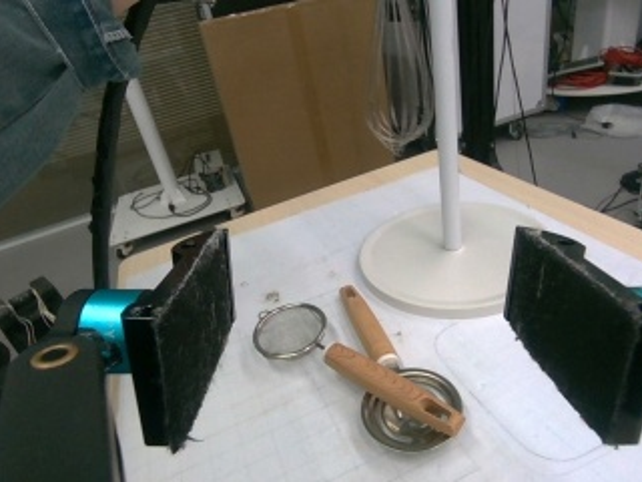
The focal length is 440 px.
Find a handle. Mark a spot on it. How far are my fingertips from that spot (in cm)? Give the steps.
Where the fingertips would meet: pixel (359, 265), depth ≈ 11.2 cm
Handle: pixel (386, 384), depth ≈ 31.9 cm
Ahead = object depth - fingertip depth = 31.9 - 11.2 = 20.7 cm
Right of the fingertips ≈ 3.6 cm
Down from the fingertips ≈ 9.9 cm
Distance = √(ahead² + right² + down²) = √(20.7² + 3.6² + 9.9²) = 23.2 cm
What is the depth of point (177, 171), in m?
2.692
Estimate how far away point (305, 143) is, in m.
2.043
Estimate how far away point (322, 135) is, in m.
2.048
